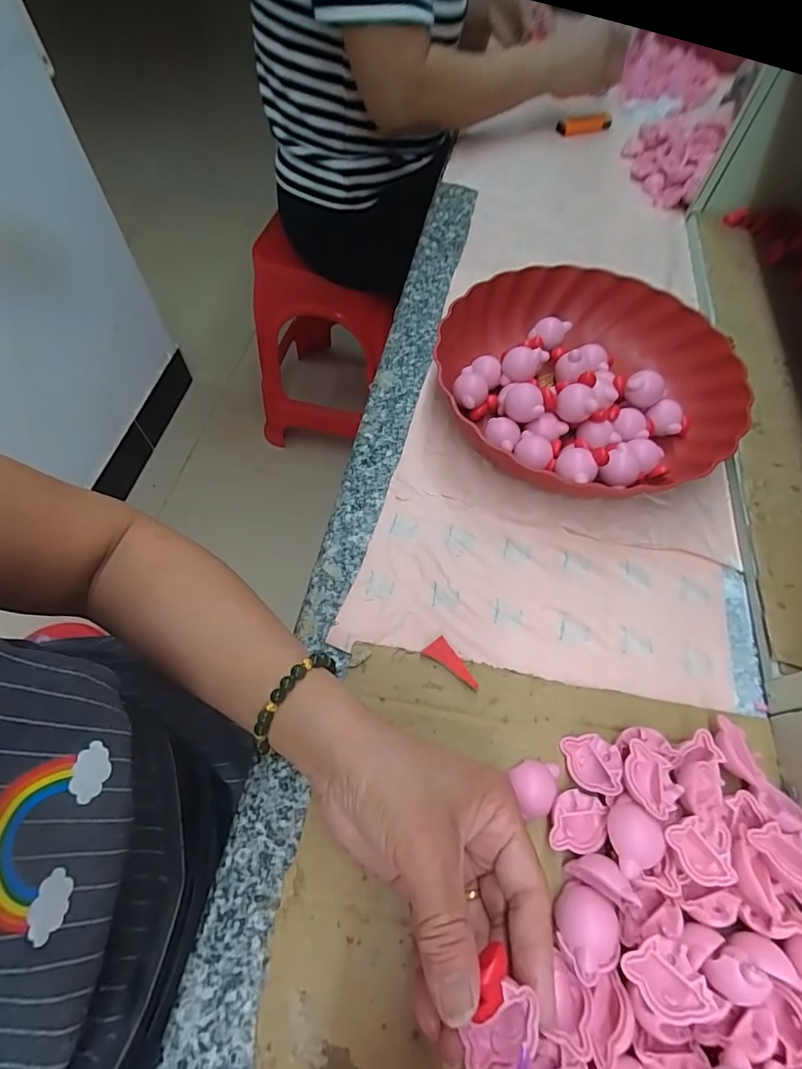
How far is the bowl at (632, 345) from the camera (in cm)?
39.6
